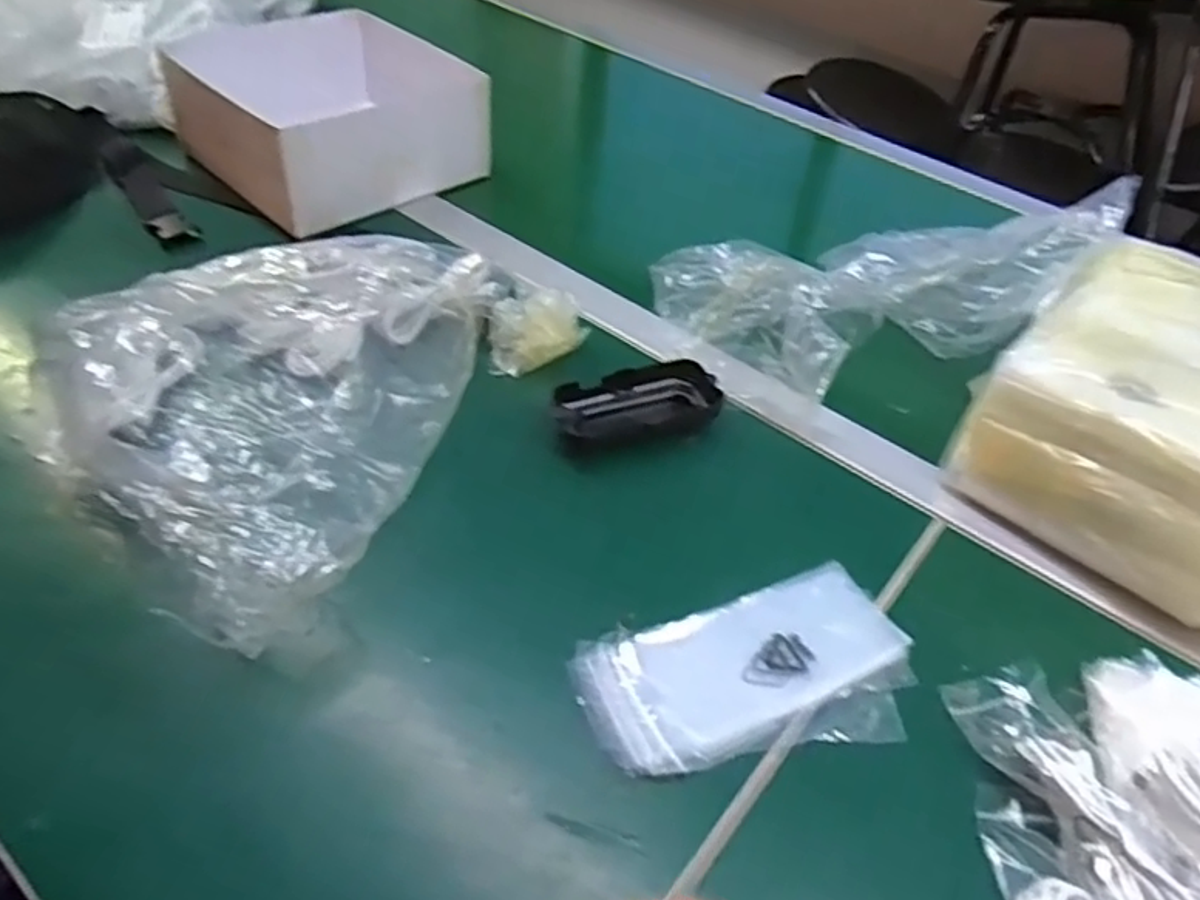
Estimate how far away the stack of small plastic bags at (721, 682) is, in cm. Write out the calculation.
Endpoints: (576, 697), (912, 644)
Actual size ~ 17.5 cm
Size in pixels = sqrt((912 - 576)**2 + (697 - 644)**2) = 340 px
Focal length ~ 860 px
Depth = focal length * actual size / size in pixels = 860 * 17.5 / 340 = 44.3 cm
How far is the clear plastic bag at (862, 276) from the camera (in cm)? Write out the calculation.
Endpoints: (653, 303), (1123, 228)
Actual size ~ 35.5 cm
Size in pixels = sqrt((1123 - 653)**2 + (303 - 228)**2) = 476 px
Depth = focal length * actual size / size in pixels = 860 * 35.5 / 476 = 64.1 cm
